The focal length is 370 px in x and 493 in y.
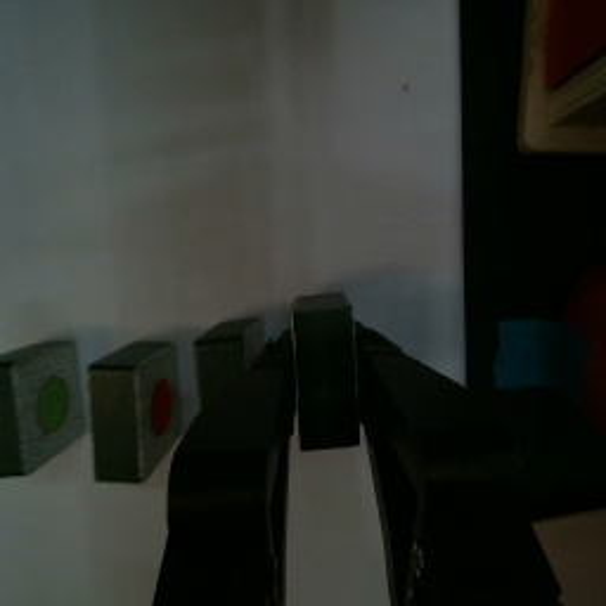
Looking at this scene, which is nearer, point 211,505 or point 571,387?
point 211,505

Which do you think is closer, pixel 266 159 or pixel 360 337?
pixel 360 337

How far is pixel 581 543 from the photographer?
16.1cm

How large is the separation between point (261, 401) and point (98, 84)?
0.141 metres

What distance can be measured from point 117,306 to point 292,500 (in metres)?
0.107

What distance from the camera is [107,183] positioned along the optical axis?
16.7 centimetres

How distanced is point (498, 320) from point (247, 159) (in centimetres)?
12.2

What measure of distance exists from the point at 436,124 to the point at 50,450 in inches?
7.81

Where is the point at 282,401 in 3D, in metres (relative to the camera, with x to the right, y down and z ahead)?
(-0.006, 0.020, 0.101)

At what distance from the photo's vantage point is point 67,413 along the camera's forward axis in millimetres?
171

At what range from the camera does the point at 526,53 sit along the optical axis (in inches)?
5.57

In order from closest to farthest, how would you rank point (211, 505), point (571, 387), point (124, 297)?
point (211, 505), point (571, 387), point (124, 297)

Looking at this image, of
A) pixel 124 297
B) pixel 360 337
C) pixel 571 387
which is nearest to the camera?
pixel 360 337

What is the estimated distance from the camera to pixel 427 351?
164 mm

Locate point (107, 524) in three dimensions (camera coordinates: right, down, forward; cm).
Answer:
(-9.8, 8.2, 18.3)

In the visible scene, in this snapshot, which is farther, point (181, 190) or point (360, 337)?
point (181, 190)

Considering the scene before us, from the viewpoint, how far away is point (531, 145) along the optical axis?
0.483 feet

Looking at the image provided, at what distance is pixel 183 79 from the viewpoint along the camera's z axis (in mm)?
160

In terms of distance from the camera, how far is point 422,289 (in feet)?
0.531

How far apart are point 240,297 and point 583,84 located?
13.9cm

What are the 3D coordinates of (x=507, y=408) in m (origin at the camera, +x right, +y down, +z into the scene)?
(0.091, 0.035, 0.165)

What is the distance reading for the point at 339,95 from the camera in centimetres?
15.6

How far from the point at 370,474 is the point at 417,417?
0.323ft
